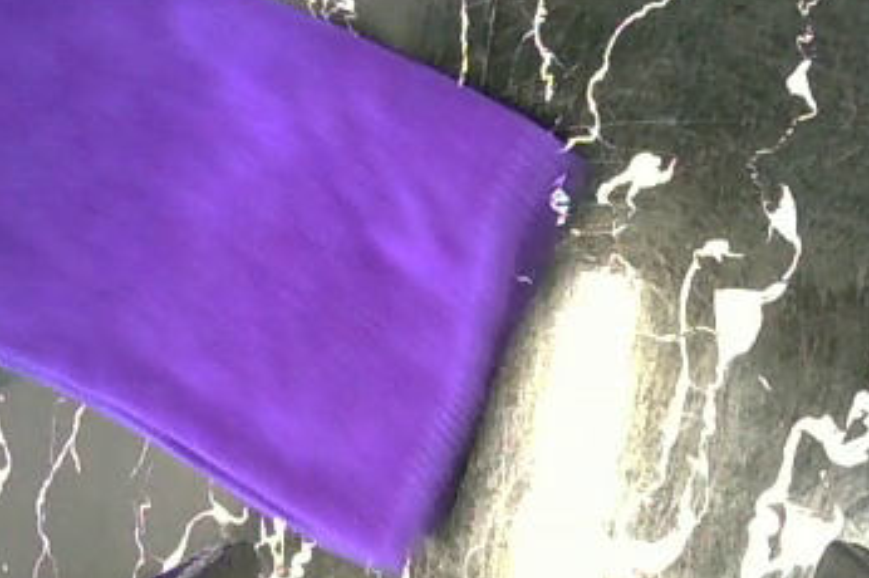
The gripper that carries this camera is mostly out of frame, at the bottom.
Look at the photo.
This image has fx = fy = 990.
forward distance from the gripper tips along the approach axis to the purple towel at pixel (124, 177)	170 millimeters.
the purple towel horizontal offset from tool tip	125 millimeters left.
